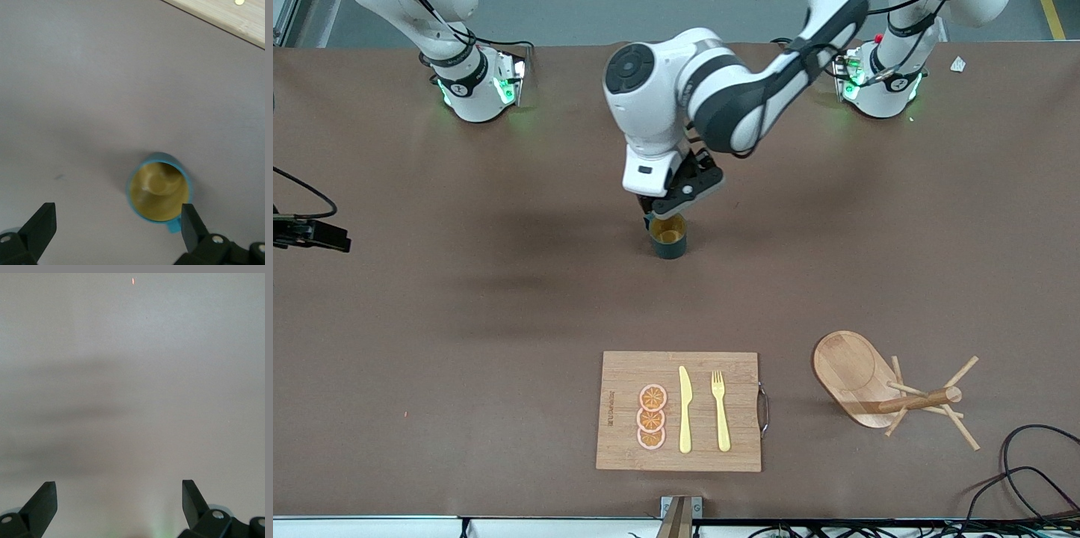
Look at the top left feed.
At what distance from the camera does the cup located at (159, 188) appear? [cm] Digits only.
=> 35.9
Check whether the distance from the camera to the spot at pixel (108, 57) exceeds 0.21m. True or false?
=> True.
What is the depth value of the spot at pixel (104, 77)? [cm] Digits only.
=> 37.5
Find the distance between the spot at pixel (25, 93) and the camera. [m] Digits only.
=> 0.401
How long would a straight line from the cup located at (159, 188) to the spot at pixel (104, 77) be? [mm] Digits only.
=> 213
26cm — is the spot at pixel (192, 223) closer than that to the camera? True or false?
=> True.
